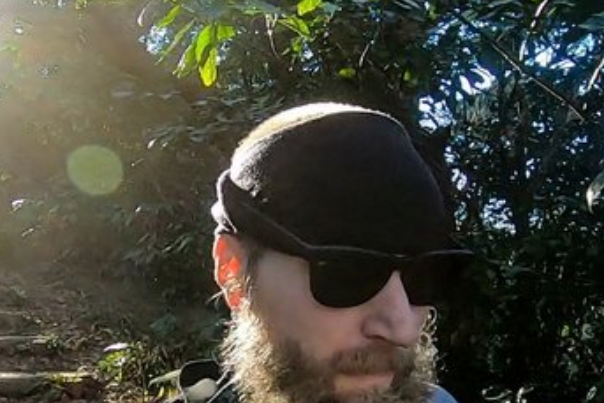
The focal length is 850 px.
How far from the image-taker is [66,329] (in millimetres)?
6778

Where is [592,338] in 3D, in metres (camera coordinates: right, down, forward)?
(1.25, 0.60, 3.77)

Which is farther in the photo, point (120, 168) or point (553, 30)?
point (120, 168)

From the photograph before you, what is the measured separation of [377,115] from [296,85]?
3.93 m

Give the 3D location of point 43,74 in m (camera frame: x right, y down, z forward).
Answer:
(-2.67, -1.30, 8.70)

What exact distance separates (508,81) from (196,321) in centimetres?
316

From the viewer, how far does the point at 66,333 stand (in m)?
6.68

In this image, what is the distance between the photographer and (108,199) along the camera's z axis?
26.8 ft

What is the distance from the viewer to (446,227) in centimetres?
136

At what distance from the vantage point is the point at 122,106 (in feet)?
24.9

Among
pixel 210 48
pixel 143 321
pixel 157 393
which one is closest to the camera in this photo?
pixel 210 48

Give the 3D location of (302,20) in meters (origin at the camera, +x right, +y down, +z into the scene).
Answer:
(-0.01, -0.57, 2.79)

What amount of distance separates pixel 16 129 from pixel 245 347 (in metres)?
9.69

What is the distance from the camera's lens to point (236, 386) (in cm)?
129

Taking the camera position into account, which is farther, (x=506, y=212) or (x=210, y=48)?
(x=506, y=212)

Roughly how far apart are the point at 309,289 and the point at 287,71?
4073 mm

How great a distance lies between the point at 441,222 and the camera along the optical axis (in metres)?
1.34

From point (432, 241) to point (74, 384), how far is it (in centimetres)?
485

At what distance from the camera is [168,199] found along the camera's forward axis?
7.28 m

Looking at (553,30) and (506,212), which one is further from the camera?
(506,212)

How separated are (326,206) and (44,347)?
5596 mm

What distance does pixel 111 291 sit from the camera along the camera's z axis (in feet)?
25.8

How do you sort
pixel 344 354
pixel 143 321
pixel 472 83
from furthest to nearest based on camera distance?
1. pixel 143 321
2. pixel 472 83
3. pixel 344 354
